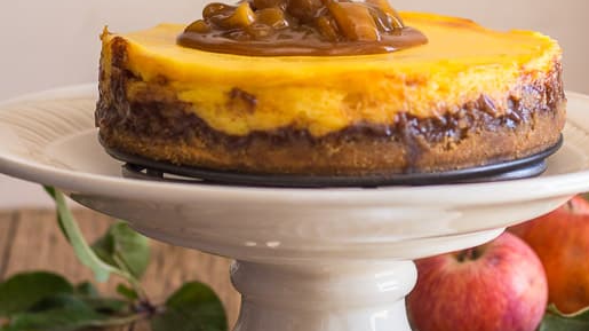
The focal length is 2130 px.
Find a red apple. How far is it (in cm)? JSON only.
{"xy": [479, 297], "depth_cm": 102.3}
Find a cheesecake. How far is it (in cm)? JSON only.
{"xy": [333, 103], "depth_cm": 83.5}
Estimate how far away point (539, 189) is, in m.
0.816
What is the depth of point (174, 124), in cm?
86.1
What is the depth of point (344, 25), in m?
0.886
